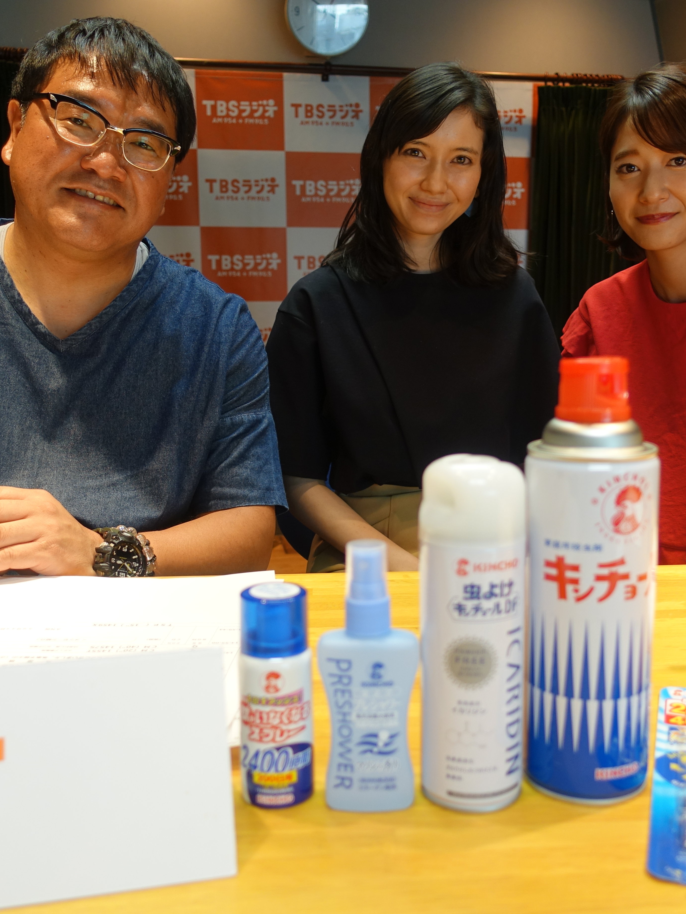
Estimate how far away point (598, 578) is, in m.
0.457
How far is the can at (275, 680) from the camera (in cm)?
48.5
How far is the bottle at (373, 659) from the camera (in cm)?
47.6
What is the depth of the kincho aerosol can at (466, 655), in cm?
48.2
